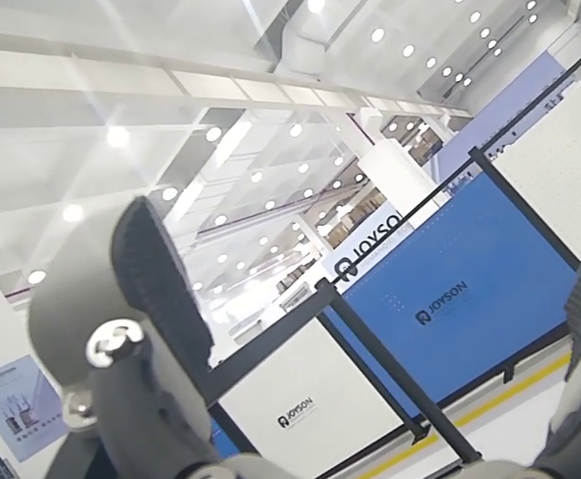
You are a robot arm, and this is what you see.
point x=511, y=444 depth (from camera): 6.2 ft
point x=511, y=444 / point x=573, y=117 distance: 5.3 ft
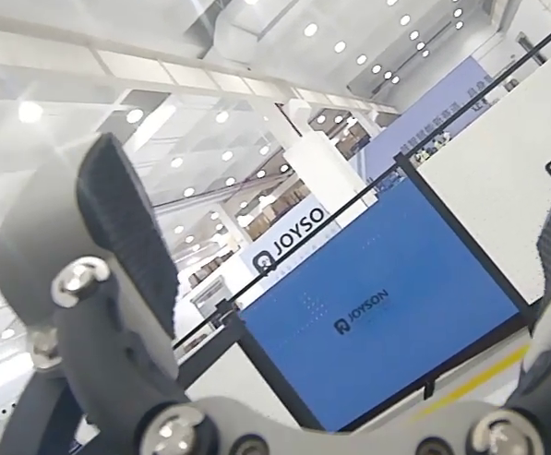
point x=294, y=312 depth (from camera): 9.3 ft
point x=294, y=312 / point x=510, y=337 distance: 4.1 ft
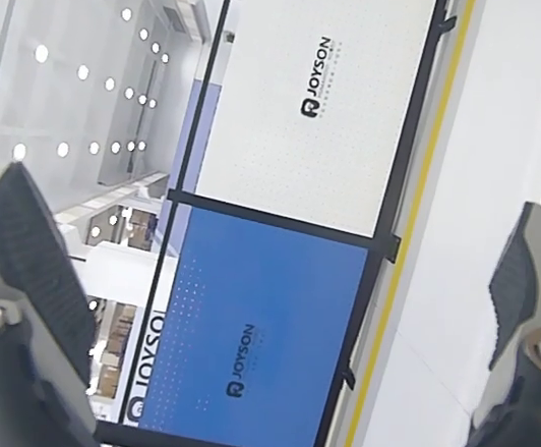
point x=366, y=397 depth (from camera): 8.0 ft
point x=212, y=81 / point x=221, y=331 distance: 4.2 ft
